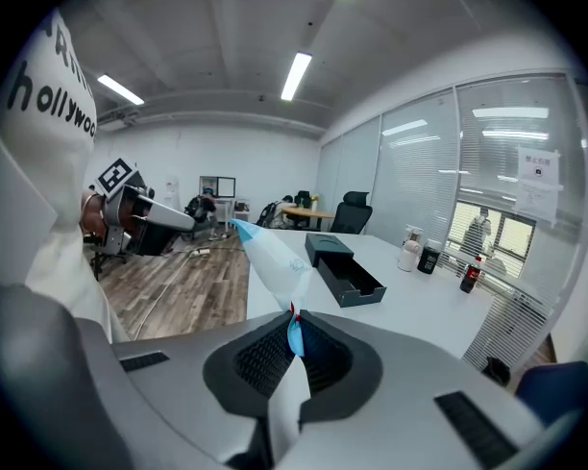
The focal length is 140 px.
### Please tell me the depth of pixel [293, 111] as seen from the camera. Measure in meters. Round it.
approx. 3.13 m

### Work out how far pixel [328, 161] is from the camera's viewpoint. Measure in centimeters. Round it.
approx. 334 cm

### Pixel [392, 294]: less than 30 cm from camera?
no

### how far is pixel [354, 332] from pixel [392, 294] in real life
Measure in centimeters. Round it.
approx. 43 cm

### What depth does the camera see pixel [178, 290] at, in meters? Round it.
approx. 1.23 m

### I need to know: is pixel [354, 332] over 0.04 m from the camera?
yes

